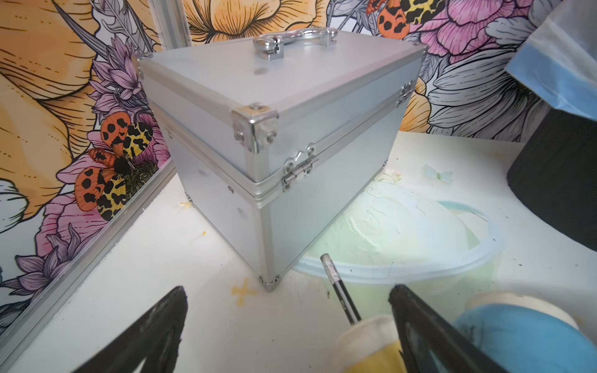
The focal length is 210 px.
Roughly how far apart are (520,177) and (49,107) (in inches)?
22.76

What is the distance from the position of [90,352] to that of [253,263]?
0.14m

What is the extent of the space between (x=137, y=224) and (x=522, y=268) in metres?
0.42

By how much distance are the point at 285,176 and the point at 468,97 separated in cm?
43.0

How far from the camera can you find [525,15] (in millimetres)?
301

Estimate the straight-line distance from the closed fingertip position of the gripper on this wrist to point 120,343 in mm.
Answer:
61

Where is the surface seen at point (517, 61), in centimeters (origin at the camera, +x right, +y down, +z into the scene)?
(25.2, -12.5, 23.4)

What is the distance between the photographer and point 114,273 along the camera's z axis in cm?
20.6

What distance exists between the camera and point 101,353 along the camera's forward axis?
62 millimetres

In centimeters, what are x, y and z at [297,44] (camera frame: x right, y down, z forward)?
(0.6, -12.8, 21.0)

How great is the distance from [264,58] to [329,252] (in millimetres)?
185

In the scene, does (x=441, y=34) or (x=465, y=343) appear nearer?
(x=465, y=343)

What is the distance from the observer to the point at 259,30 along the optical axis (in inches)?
14.11

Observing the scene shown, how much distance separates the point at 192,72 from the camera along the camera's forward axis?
0.14m

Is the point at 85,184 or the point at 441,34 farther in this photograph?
the point at 441,34

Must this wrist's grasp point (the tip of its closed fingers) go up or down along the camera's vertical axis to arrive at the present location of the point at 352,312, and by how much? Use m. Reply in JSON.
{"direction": "down", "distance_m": 0.022}

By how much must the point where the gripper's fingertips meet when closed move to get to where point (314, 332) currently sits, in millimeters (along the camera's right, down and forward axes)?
(18, 66, 76)

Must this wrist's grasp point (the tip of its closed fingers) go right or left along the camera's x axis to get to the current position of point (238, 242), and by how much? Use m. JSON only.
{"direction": "left", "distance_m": 0.049}

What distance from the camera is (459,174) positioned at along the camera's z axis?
1.070 ft

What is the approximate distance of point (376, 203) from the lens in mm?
280

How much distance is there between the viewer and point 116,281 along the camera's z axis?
0.658 feet

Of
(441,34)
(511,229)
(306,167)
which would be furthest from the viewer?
(441,34)

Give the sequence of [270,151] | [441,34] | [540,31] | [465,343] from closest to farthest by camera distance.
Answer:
[465,343], [270,151], [540,31], [441,34]

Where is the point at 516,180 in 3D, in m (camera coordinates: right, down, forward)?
(0.317, 0.000, 0.296)

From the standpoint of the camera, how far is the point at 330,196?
198mm

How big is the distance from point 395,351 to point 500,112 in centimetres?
47.6

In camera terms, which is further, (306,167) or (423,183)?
(423,183)
